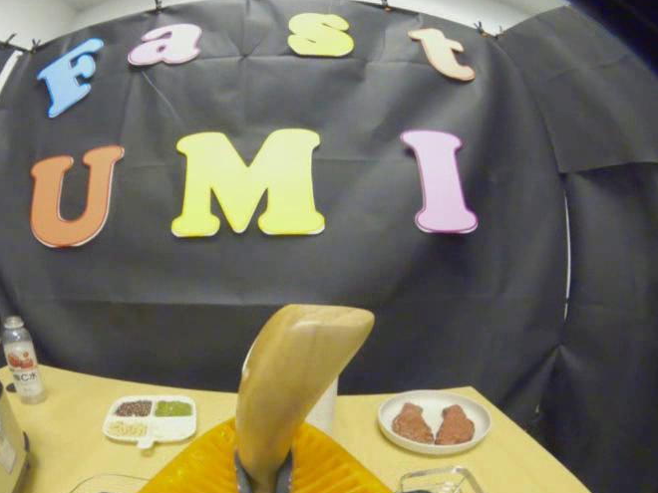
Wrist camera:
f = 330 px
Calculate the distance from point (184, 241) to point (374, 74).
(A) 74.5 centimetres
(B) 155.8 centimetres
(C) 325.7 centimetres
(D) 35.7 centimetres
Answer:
(A) 74.5 centimetres
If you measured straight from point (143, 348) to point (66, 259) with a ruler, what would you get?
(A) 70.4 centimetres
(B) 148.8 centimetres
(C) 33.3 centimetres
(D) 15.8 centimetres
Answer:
(C) 33.3 centimetres
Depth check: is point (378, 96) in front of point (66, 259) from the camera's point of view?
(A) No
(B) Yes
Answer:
(A) No
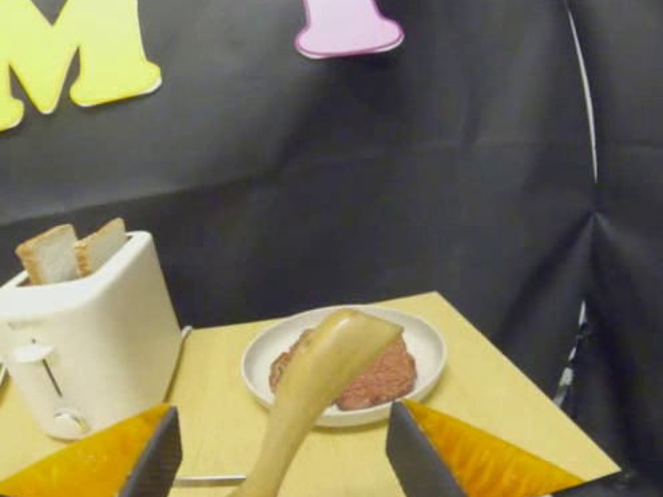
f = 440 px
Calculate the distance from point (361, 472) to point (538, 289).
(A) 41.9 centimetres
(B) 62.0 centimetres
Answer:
(B) 62.0 centimetres
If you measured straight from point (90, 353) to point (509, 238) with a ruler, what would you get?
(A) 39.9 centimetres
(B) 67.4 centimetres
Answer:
(B) 67.4 centimetres
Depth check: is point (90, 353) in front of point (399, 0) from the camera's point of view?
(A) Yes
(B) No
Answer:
(A) Yes
